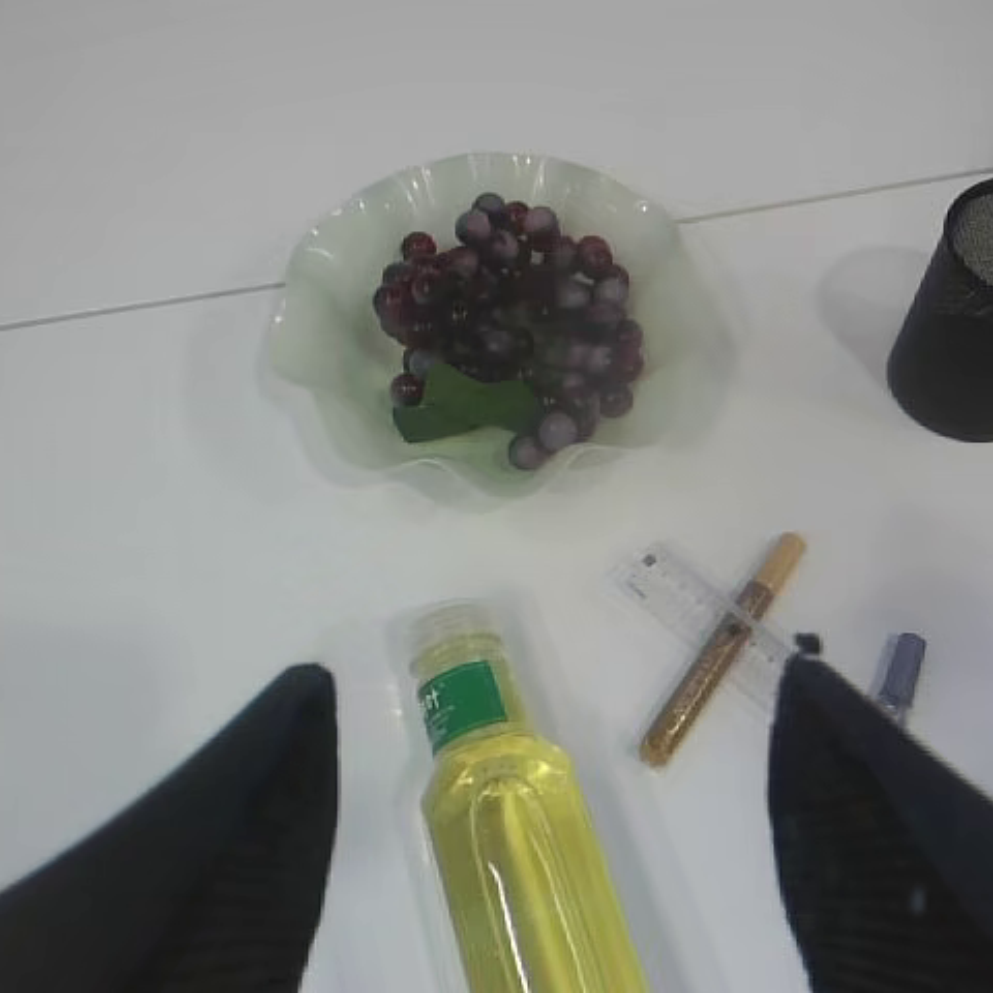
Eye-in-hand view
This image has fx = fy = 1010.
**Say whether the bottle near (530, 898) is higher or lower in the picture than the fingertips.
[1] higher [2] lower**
2

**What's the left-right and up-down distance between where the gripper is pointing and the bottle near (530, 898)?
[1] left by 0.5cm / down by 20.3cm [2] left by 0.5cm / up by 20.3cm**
1

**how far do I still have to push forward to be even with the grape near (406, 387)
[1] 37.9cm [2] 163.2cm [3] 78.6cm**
1

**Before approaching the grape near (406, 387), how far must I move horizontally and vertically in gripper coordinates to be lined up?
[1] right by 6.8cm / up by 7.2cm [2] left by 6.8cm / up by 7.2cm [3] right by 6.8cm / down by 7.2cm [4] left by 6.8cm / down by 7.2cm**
4

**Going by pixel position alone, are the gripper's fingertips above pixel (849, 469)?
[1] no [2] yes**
1

